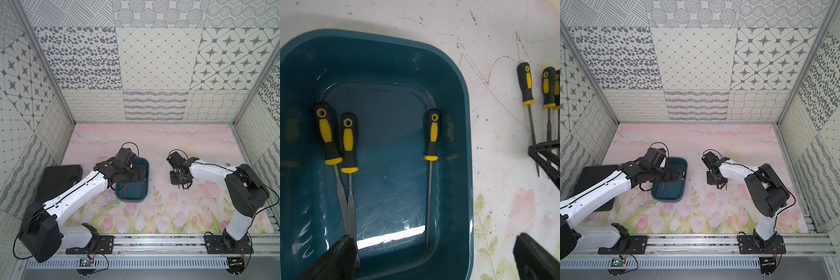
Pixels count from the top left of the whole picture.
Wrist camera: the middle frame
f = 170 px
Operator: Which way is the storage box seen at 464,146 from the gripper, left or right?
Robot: right
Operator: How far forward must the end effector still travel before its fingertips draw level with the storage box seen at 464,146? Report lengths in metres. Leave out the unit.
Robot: 0.10
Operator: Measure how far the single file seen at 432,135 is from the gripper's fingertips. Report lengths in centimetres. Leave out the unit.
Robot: 13
